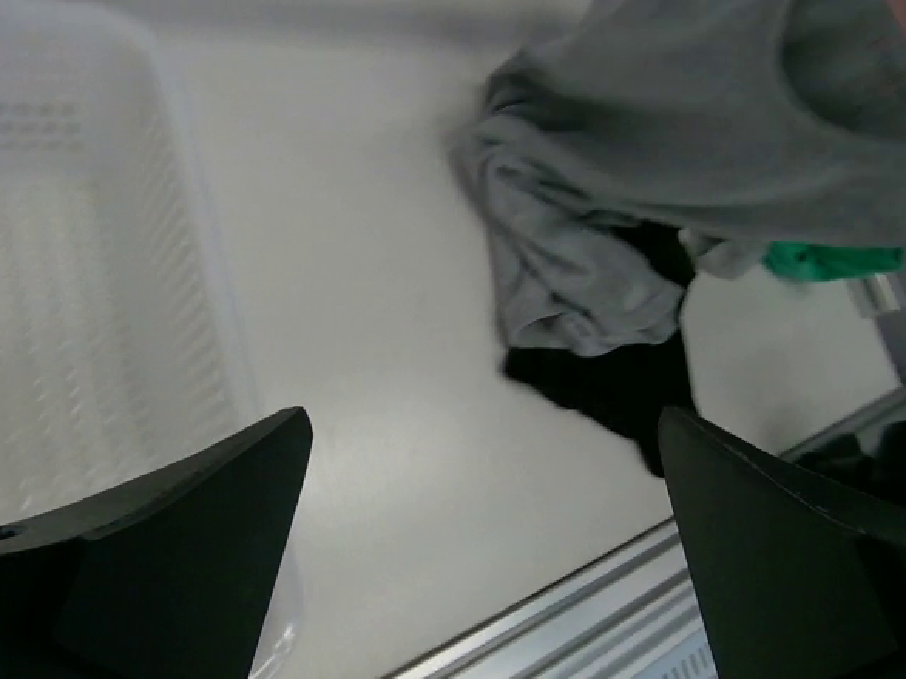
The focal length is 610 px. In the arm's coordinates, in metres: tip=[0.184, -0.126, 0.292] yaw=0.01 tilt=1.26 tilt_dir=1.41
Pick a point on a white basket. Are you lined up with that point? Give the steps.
White basket: pixel (119, 363)
Spot straight below the gripper: (282, 503)
Error right in the image ≈ -0.104 m
Error up in the image ≈ 0.077 m
Image right, in the arm's axes = (cos(yaw), sin(yaw)) = (cos(0.01), sin(0.01)) = (1.000, 0.010)
Image up, in the arm's axes = (-sin(yaw), cos(yaw)) = (-0.010, 1.000)
Move = error right × image right + error up × image up = -0.104 × (1.000, 0.010) + 0.077 × (-0.010, 1.000) = (-0.105, 0.076) m
New position = tip + move = (0.184, -0.126) + (-0.105, 0.076) = (0.079, -0.050) m
Length of the move = √((-0.105)² + 0.076²) = 0.130 m
Lined up (within 0.02 m)? 0.130 ≥ 0.02, so no
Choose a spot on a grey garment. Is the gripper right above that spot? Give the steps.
Grey garment: pixel (750, 107)
Spot straight below the gripper: (282, 503)
Error right in the image ≈ 0.235 m
Error up in the image ≈ 0.247 m
Image right, in the arm's axes = (cos(yaw), sin(yaw)) = (cos(0.01), sin(0.01)) = (1.000, 0.010)
Image up, in the arm's axes = (-sin(yaw), cos(yaw)) = (-0.010, 1.000)
Move = error right × image right + error up × image up = 0.235 × (1.000, 0.010) + 0.247 × (-0.010, 1.000) = (0.233, 0.249) m
New position = tip + move = (0.184, -0.126) + (0.233, 0.249) = (0.417, 0.123) m
Length of the move = √(0.233² + 0.249²) = 0.341 m
Lined up (within 0.02 m)? 0.341 ≥ 0.02, so no
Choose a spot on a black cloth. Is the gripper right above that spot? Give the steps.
Black cloth: pixel (624, 389)
Spot straight below the gripper: (282, 503)
Error right in the image ≈ 0.271 m
Error up in the image ≈ 0.105 m
Image right, in the arm's axes = (cos(yaw), sin(yaw)) = (cos(0.01), sin(0.01)) = (1.000, 0.010)
Image up, in the arm's axes = (-sin(yaw), cos(yaw)) = (-0.010, 1.000)
Move = error right × image right + error up × image up = 0.271 × (1.000, 0.010) + 0.105 × (-0.010, 1.000) = (0.270, 0.108) m
New position = tip + move = (0.184, -0.126) + (0.270, 0.108) = (0.454, -0.018) m
Length of the move = √(0.270² + 0.108²) = 0.291 m
Lined up (within 0.02 m)? 0.291 ≥ 0.02, so no
